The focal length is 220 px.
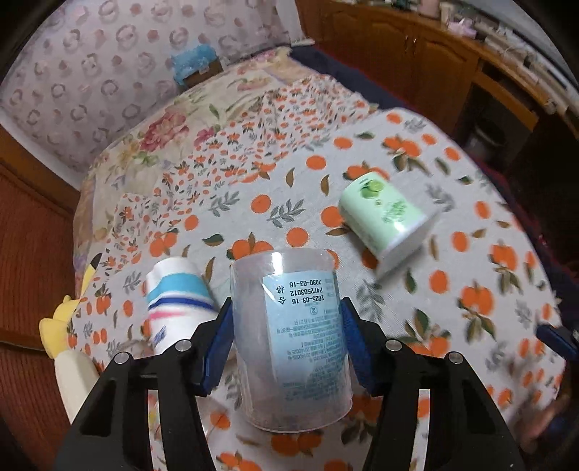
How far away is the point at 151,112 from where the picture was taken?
4.367ft

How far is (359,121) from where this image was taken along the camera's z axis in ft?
0.786

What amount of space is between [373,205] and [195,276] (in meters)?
0.144

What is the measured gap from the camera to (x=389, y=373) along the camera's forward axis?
64 millimetres

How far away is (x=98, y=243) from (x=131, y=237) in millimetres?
206

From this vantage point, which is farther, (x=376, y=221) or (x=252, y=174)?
(x=252, y=174)

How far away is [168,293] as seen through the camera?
5.79 inches

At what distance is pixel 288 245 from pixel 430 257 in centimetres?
13.2

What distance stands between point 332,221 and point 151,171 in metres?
0.797

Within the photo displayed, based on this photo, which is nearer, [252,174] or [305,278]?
[305,278]

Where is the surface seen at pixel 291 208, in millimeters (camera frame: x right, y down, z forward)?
(2, -37, 214)

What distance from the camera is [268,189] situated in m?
0.227

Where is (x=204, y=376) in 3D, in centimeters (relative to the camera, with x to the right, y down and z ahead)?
(-3.0, 4.5, 6.4)

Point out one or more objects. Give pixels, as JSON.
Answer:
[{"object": "clear plastic cup", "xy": [291, 337]}]

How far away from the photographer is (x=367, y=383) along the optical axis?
0.068 meters

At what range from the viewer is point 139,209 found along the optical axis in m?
0.608

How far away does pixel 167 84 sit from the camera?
121.3 cm
